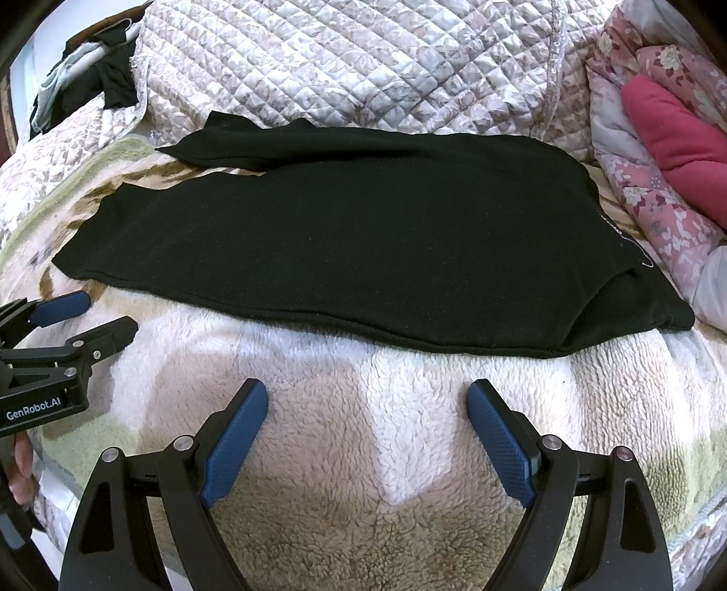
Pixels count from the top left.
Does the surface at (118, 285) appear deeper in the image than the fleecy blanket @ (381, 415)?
Yes.
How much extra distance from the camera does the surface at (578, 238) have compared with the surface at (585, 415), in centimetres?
5.6 cm.
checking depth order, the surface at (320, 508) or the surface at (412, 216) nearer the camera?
The surface at (320, 508).
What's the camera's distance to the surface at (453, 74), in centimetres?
31.5 cm.
